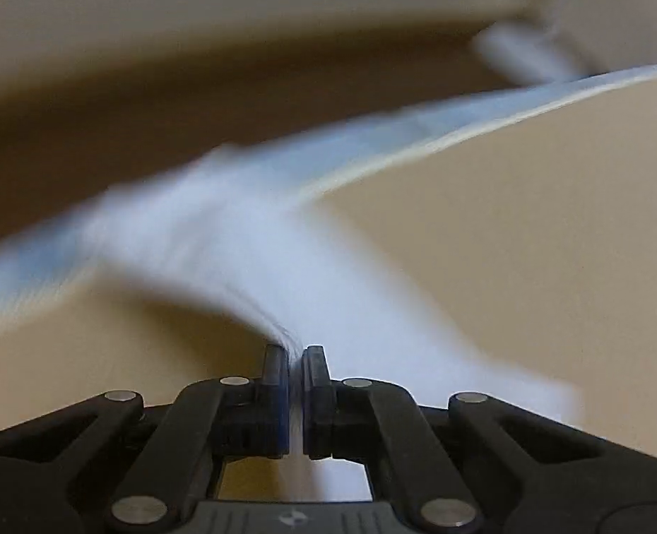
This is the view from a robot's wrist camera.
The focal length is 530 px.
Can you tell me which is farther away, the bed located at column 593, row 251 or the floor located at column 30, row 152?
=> floor
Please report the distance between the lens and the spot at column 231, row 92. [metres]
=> 1.443
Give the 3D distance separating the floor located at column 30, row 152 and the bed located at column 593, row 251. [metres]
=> 1.280
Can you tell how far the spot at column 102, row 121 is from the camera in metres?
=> 1.289
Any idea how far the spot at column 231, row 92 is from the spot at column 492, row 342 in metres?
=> 1.332
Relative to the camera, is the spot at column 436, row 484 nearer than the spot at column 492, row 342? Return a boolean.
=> true
